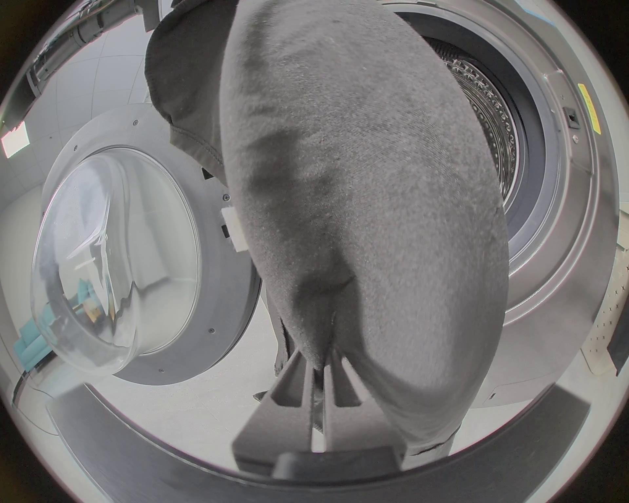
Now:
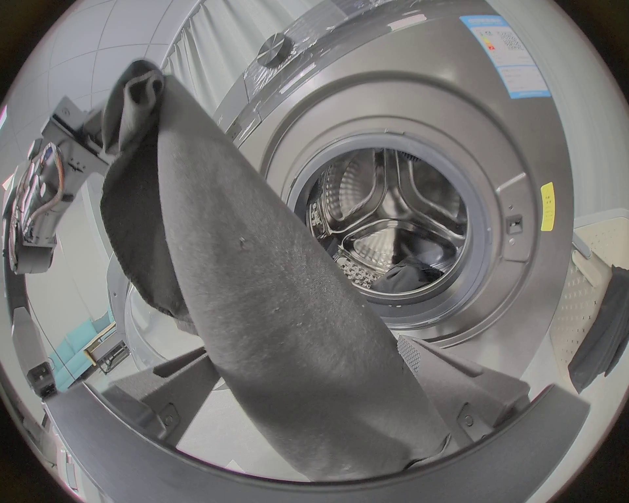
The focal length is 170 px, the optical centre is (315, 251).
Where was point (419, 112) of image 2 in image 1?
out of view
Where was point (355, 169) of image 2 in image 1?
hidden
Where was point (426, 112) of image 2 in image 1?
out of view
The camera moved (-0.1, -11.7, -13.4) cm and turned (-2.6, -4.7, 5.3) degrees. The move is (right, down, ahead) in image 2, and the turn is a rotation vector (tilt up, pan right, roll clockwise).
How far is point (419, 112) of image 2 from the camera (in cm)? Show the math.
Match in image 1: out of view, so can't triangulate
Depth ≈ 13.5 cm
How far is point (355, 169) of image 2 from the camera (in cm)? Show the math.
Match in image 1: hidden, so can't triangulate
Depth ≈ 48.5 cm
